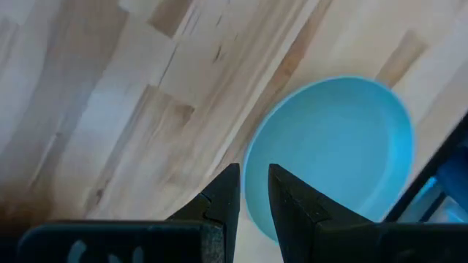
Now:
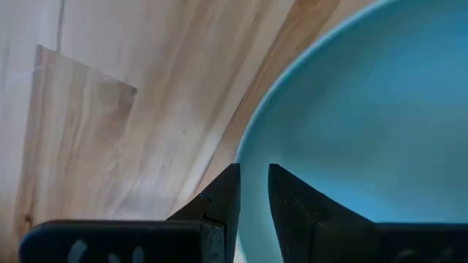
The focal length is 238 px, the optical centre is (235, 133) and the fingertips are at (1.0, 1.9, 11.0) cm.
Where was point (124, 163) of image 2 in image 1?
[177, 153]
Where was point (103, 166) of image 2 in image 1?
[163, 155]
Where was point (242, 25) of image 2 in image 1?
[250, 82]
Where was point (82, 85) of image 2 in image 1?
[165, 106]
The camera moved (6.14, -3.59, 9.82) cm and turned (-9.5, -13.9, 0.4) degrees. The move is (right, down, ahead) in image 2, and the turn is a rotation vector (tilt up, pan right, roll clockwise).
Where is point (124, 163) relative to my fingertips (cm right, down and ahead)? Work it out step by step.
Match in image 1: (177, 153)
Lens distortion: small
With the camera's turn undone = (177, 153) rotated by (9.5, 13.9, -0.4) degrees = (236, 113)
Disparity in x = 236 − 124 = 112 px
Pixels from centre = 236 − 235 = 1 px
Depth = (focal length × move right − pixels from centre × move ahead) ÷ disparity = (238 × 6.14 − 1 × 9.82) ÷ 112 = (1461.32 − 9.82) ÷ 112 = 1451.5 ÷ 112 = 13.0 cm
Right of the camera = (x − centre x) × depth ÷ focal length = (124 − 235) × 13.0 ÷ 238 = -6.1 cm
Down from the camera = (y − centre y) × depth ÷ focal length = (163 − 133) × 13.0 ÷ 238 = 1.6 cm
From the fingertips = (right, down, depth) − fingertips = (-6.1, 1.6, 13.0) − (1.0, 1.9, 11.0) = (-7.1, -0.3, 2.0) cm
Would closing now pinch that exact spot? no
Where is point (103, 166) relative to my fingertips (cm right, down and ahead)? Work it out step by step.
Match in image 1: (163, 155)
Lens distortion: small
With the camera's turn undone = (163, 155) rotated by (9.5, 13.9, -0.4) degrees = (223, 115)
Disparity in x = 223 − 103 = 120 px
Pixels from centre = 223 − 235 = -12 px
Depth = (focal length × move right − pixels from centre × move ahead) ÷ disparity = (238 × 6.14 − (-12) × 9.82) ÷ 120 = (1461.32 − (-117.84)) ÷ 120 = 1579.16 ÷ 120 = 13.2 cm
Right of the camera = (x − centre x) × depth ÷ focal length = (103 − 235) × 13.2 ÷ 238 = -7.3 cm
Down from the camera = (y − centre y) × depth ÷ focal length = (166 − 133) × 13.2 ÷ 238 = 1.8 cm
From the fingertips = (right, down, depth) − fingertips = (-7.3, 1.8, 13.2) − (1.0, 1.9, 11.0) = (-8.3, -0.1, 2.2) cm
Would closing now pinch that exact spot? no
